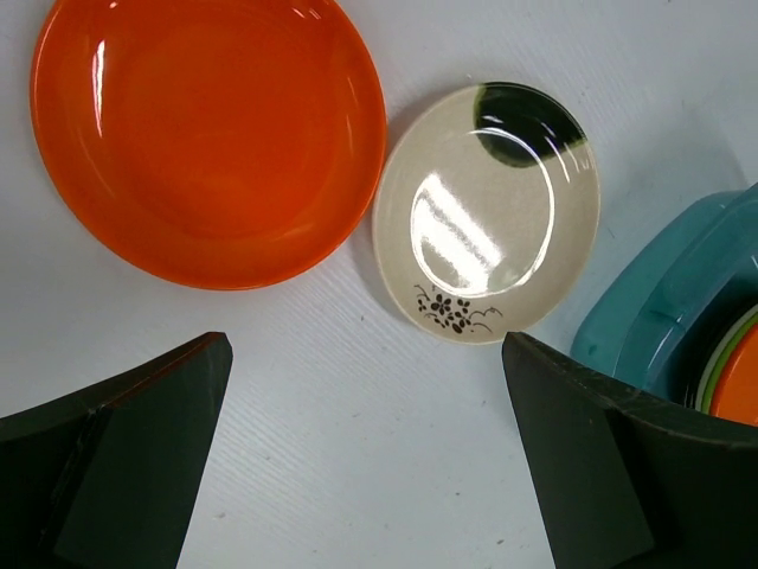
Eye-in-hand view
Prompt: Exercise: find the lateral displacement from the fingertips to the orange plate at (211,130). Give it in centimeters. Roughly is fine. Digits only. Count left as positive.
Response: 7

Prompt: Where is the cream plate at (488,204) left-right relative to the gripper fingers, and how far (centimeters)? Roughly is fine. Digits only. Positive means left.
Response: -7

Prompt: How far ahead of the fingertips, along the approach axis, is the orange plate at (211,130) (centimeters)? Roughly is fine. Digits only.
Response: 11

